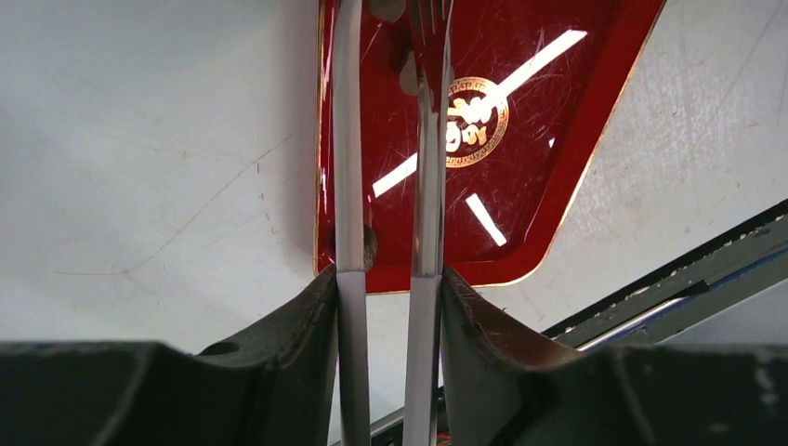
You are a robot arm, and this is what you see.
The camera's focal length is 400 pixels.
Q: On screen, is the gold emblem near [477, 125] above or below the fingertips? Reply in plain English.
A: The gold emblem near [477, 125] appears above the fingertips in the picture.
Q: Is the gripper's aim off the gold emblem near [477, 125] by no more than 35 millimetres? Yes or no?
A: no
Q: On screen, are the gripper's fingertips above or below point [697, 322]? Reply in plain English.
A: In the picture, the gripper's fingertips are above point [697, 322].
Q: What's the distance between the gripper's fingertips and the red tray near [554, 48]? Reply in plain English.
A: The red tray near [554, 48] is 159 millimetres away.
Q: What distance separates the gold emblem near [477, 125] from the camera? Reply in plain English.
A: Its depth is about 237 millimetres.
